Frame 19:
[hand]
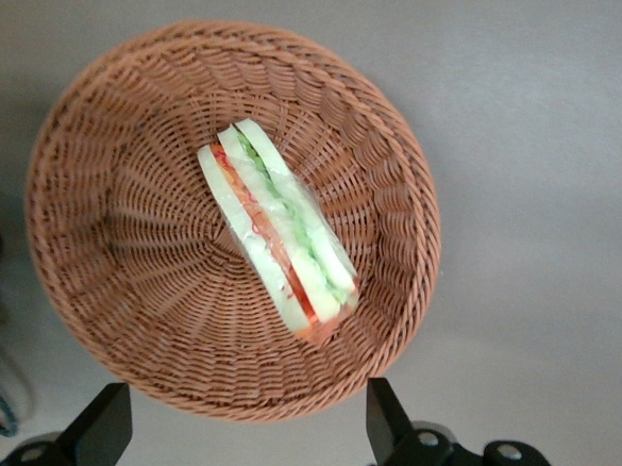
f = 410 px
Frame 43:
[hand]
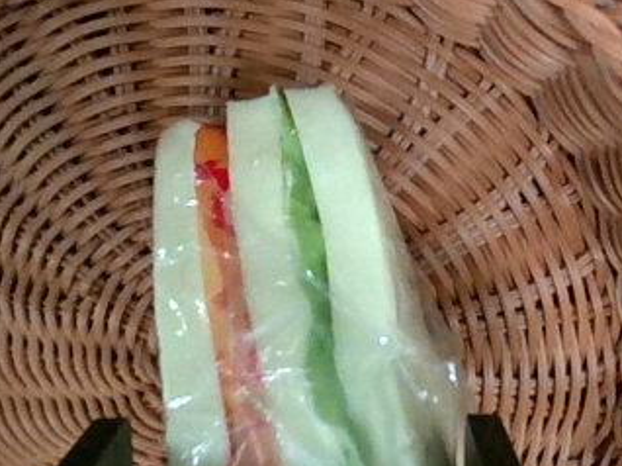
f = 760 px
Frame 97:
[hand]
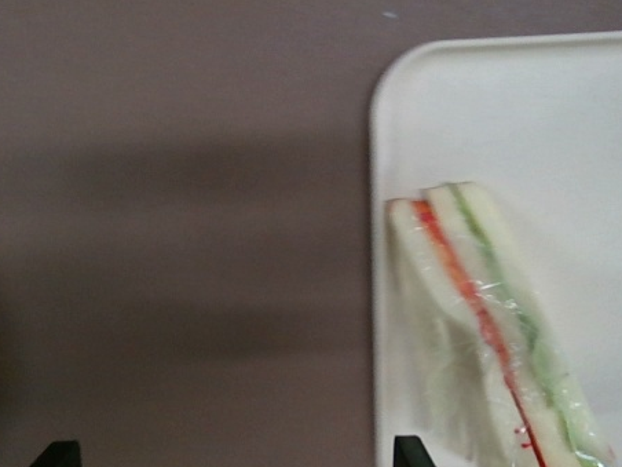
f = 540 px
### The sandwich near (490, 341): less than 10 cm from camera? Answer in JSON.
{"result": false}

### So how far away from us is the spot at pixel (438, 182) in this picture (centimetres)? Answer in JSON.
{"result_cm": 28.1}

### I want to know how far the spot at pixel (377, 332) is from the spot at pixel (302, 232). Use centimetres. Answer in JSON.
{"result_cm": 7.2}

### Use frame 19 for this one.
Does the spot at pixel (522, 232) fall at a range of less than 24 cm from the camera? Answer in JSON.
{"result": false}

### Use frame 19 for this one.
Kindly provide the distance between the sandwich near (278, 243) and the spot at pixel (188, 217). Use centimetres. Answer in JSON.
{"result_cm": 10.2}

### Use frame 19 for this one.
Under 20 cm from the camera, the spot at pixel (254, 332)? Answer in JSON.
{"result": false}

